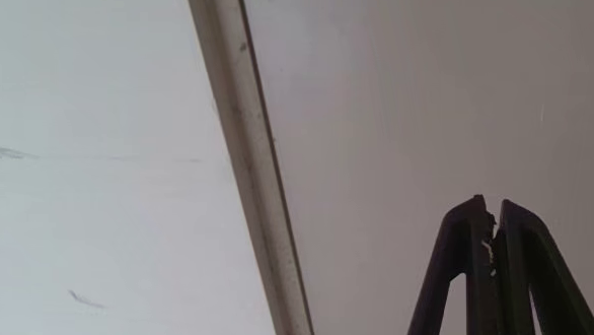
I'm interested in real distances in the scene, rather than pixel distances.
Give an estimate of the distance between point (55, 124) and point (89, 29). Reply in plain English.
=> Measured point to point, point (55, 124) and point (89, 29) are 4.5 inches apart.
What is the depth value of point (528, 128)? Reply in plain English.
=> The range from the camera to point (528, 128) is 23.4 inches.
What's the camera's distance to point (55, 124)? Reply in plain English.
=> Seen from the camera, point (55, 124) lies at a depth of 27.2 inches.
Distance of point (528, 128) relative to point (141, 127)? Reply in plain English.
=> Point (141, 127) and point (528, 128) are 14.2 inches apart.
